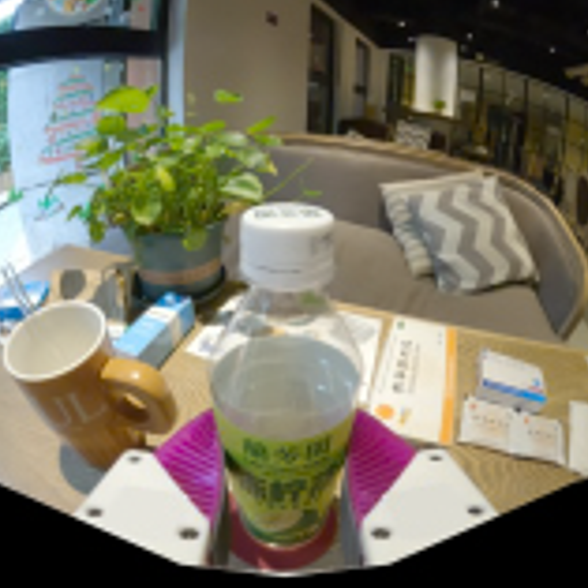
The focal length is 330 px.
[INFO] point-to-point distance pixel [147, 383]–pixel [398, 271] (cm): 93.7
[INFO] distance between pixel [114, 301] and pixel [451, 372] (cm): 42.3
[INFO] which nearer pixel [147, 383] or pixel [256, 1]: pixel [147, 383]
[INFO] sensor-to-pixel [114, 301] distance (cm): 40.6
